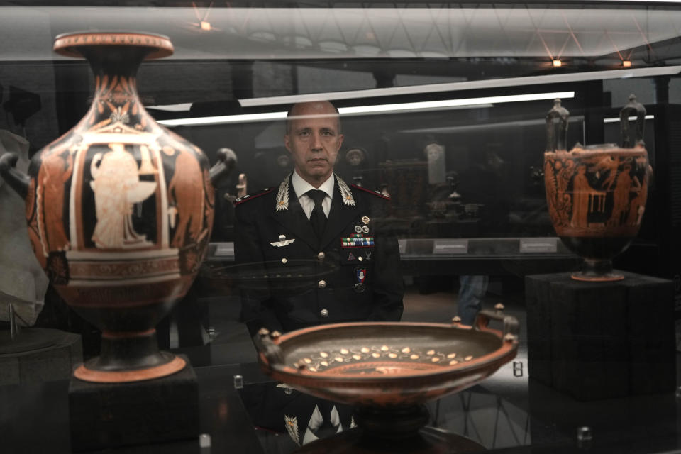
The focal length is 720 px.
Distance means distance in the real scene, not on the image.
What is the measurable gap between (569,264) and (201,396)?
134 centimetres

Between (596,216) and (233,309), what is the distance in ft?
4.07

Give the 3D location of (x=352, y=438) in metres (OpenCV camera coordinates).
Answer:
(0.03, 0.52, 1.77)

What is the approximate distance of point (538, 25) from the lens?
8.62 feet

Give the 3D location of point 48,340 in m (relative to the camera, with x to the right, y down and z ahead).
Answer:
(-0.92, 0.36, 2.28)

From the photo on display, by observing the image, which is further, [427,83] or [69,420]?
[427,83]

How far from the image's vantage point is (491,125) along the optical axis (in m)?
2.59

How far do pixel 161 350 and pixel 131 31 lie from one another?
878 mm

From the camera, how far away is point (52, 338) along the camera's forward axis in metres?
2.28

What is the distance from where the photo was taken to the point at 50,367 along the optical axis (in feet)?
7.43

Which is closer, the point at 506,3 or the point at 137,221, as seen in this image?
the point at 137,221

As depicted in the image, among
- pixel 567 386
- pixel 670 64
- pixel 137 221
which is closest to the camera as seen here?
pixel 137 221

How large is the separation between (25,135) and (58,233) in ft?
2.28

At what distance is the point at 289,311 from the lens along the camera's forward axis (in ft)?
8.09

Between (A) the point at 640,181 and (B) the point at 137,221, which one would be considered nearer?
(B) the point at 137,221

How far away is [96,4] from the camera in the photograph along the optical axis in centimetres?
221

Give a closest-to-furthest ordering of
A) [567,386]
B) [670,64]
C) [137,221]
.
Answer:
[137,221], [567,386], [670,64]

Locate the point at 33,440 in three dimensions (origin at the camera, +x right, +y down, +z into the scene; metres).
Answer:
(-0.77, 0.54, 1.81)

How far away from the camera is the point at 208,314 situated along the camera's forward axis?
2.43 m

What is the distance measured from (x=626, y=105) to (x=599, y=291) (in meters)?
0.73

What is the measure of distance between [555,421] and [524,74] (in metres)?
1.24

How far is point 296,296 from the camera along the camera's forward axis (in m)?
2.48

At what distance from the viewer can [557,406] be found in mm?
2145
